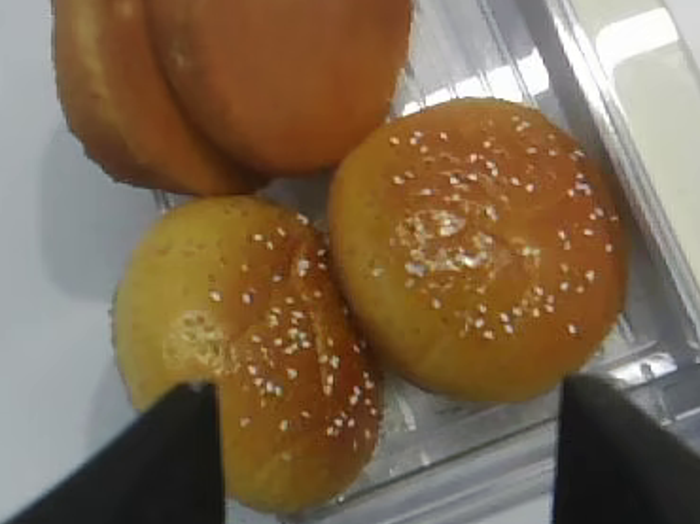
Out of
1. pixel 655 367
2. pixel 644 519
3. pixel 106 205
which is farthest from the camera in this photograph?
pixel 106 205

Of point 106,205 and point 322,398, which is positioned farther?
point 106,205

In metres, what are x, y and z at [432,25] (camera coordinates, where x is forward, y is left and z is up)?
(0.318, -0.028, 0.081)

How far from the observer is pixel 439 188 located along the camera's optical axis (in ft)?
0.846

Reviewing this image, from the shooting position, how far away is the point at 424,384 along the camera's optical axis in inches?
10.41

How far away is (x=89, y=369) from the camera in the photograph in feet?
1.097

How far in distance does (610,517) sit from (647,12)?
0.243 meters

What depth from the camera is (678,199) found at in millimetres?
295

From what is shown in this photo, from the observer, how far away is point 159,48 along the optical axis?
9.75 inches

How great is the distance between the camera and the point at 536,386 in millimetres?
260

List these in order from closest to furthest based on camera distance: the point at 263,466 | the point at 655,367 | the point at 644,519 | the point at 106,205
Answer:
the point at 644,519 < the point at 263,466 < the point at 655,367 < the point at 106,205

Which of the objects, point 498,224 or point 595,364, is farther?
point 595,364

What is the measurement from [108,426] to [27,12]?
155 millimetres

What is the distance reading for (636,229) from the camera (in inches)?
11.14

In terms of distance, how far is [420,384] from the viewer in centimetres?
26.6

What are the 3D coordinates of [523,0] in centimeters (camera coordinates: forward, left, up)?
(31.2, -5.8, 8.8)

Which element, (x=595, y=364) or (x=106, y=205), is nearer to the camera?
(x=595, y=364)

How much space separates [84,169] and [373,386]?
0.142 metres

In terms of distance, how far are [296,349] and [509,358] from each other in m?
0.059

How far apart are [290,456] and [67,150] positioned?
161 millimetres

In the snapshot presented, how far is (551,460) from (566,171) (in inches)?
3.80

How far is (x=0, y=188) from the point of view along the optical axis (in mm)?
346

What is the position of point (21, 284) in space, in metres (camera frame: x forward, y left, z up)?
(0.342, 0.119, -0.008)
